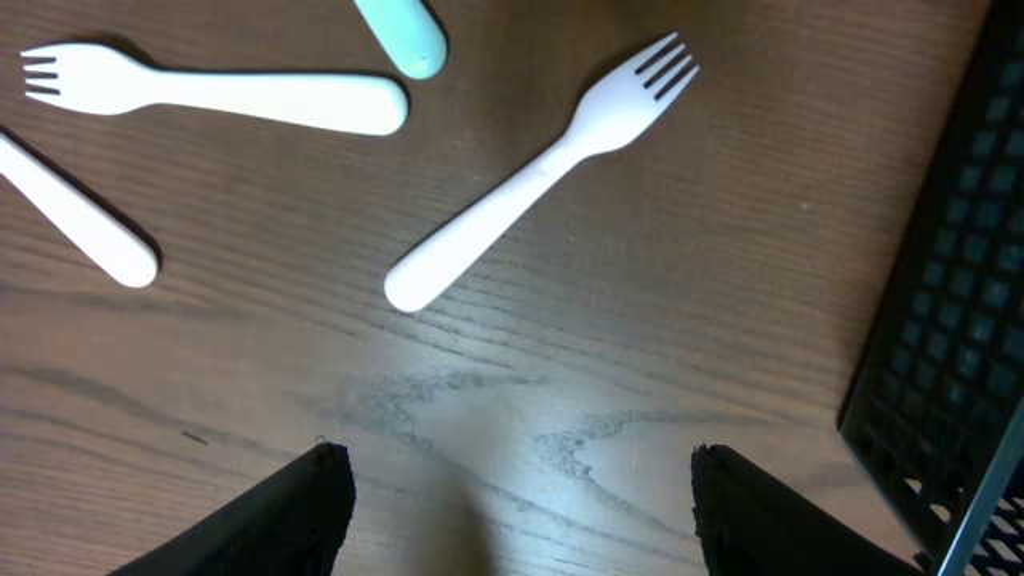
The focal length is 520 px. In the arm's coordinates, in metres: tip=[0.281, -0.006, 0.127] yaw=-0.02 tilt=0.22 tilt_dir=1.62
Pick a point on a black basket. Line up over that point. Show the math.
Black basket: pixel (933, 415)
Spot straight below the gripper: (519, 291)
Offset right in the picture ≈ 0.149 m
Offset up in the picture ≈ -0.030 m
Picture right, in the arm's axes = (cos(yaw), sin(yaw)) = (cos(-0.02), sin(-0.02)) = (1.000, -0.020)
Picture up, in the arm's axes = (-sin(yaw), cos(yaw)) = (0.020, 1.000)
Move = offset right × picture right + offset up × picture up = 0.149 × (1.000, -0.020) + (-0.030) × (0.020, 1.000) = (0.148, -0.033) m
Target = tip + move = (0.281, -0.006) + (0.148, -0.033) = (0.429, -0.039) m
Length of the move = √(0.148² + (-0.033)²) = 0.152 m
Lined up already (within 0.02 m)? 0.152 ≥ 0.02, so no
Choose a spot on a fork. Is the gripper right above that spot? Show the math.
Fork: pixel (624, 103)
Spot straight below the gripper: (519, 291)
Offset right in the picture ≈ 0.039 m
Offset up in the picture ≈ 0.079 m
Picture right, in the arm's axes = (cos(yaw), sin(yaw)) = (cos(-0.02), sin(-0.02)) = (1.000, -0.020)
Picture up, in the arm's axes = (-sin(yaw), cos(yaw)) = (0.020, 1.000)
Move = offset right × picture right + offset up × picture up = 0.039 × (1.000, -0.020) + 0.079 × (0.020, 1.000) = (0.041, 0.078) m
Target = tip + move = (0.281, -0.006) + (0.041, 0.078) = (0.322, 0.072) m
Length of the move = √(0.041² + 0.078²) = 0.088 m
Lined up (within 0.02 m)? 0.088 ≥ 0.02, so no
